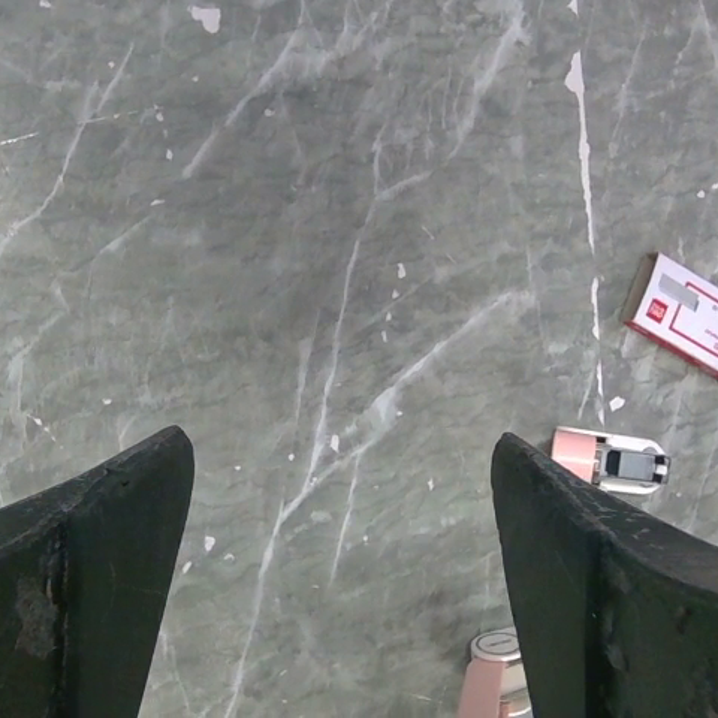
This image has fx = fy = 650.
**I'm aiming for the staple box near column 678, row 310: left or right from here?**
right

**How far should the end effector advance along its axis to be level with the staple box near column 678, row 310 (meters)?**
0.142

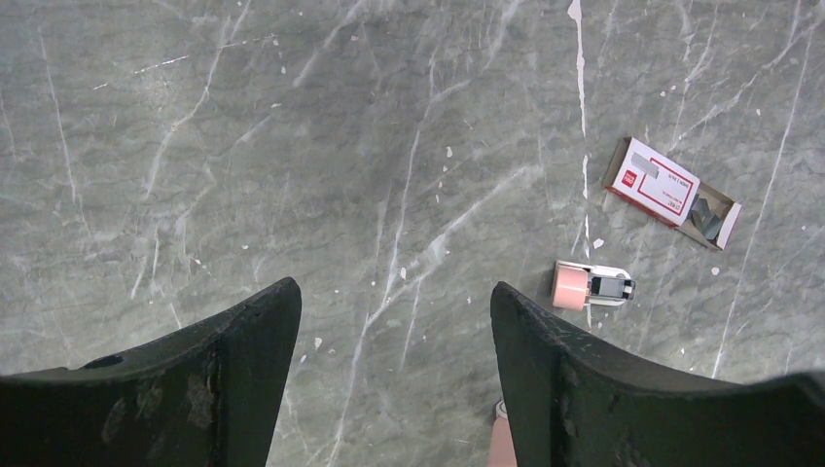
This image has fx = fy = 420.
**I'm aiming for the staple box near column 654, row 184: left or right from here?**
right

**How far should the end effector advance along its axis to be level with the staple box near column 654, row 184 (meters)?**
0.136

